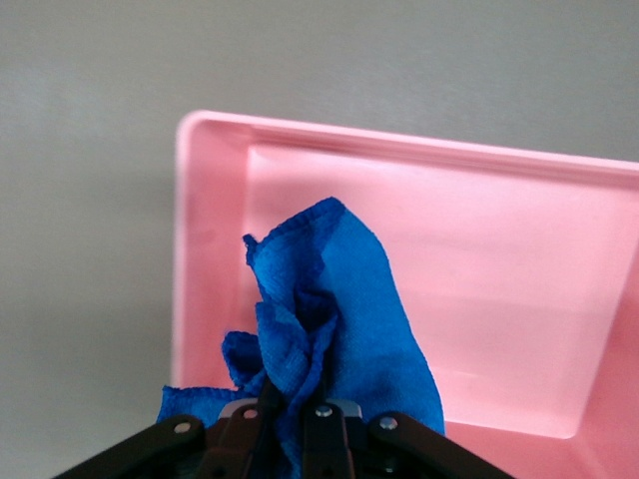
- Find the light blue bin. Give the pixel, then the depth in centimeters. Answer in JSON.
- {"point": null, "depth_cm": null}
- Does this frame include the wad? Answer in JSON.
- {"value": true}
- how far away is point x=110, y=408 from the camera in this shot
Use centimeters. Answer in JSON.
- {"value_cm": 37.1}
